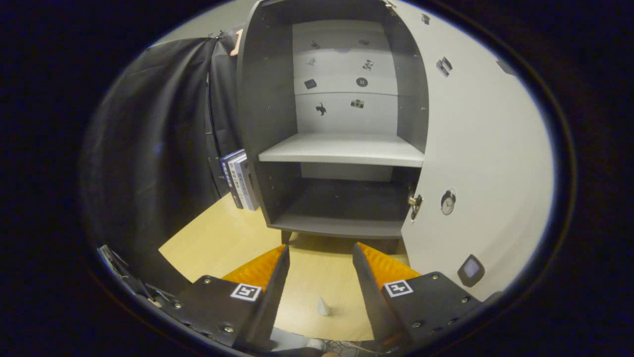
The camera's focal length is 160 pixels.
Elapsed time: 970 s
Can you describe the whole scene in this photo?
A wide-angle view shows an open grey cabinet with a light shelf, dark lower compartment and a white door swung open to the right. The cabinet stands on a light wooden surface, with books and black fabric to its left. Two gripper fingers with orange inner parts reach in from the bottom.
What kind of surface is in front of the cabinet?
It is a light, yellowish wooden tabletop.
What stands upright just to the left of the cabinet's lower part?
A few books
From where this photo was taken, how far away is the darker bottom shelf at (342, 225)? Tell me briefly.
Estimated at 362 mm.
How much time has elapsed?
970 s
